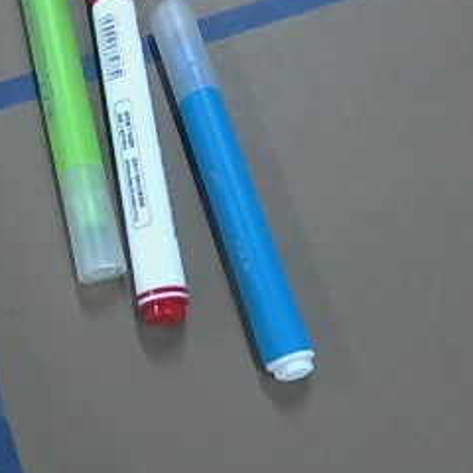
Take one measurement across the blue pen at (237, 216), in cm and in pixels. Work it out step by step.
Physical size ≈ 13.4 cm
Edges: (162, 5), (296, 380)
Size in pixels = sqrt((296 - 162)^2 + (380 - 5)^2) = 398 px
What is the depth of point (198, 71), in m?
0.30
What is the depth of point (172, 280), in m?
0.28
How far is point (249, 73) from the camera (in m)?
0.32
